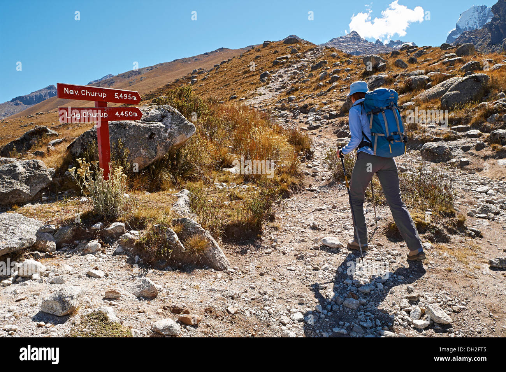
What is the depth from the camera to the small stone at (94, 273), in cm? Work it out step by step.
Opposite edges: (86, 272), (104, 275)
True span parallel to the image plane ~ 21.2 cm
Span in the image = sqrt((104 - 86)**2 + (275 - 272)**2) = 18 px
Focal length ~ 280 px
Distance = focal length * true span / span in the image = 280 * 21.2 / 18 = 329.8 cm
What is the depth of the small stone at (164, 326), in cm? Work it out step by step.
Opposite edges: (151, 327), (180, 330)
True span parallel to the image plane ~ 27.0 cm
Span in the image = sqrt((180 - 151)**2 + (330 - 327)**2) = 29 px
Distance = focal length * true span / span in the image = 280 * 27.0 / 29 = 260.7 cm
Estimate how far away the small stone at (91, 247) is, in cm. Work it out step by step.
Opposite edges: (82, 249), (100, 245)
True span parallel to the image plane ~ 25.0 cm
Span in the image = sqrt((100 - 82)**2 + (249 - 245)**2) = 18 px
Distance = focal length * true span / span in the image = 280 * 25.0 / 18 = 388.9 cm
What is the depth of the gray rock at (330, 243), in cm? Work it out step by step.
Opposite edges: (320, 241), (343, 244)
True span parallel to the image plane ~ 36.0 cm
Span in the image = sqrt((343 - 320)**2 + (244 - 241)**2) = 23 px
Distance = focal length * true span / span in the image = 280 * 36.0 / 23 = 438.3 cm
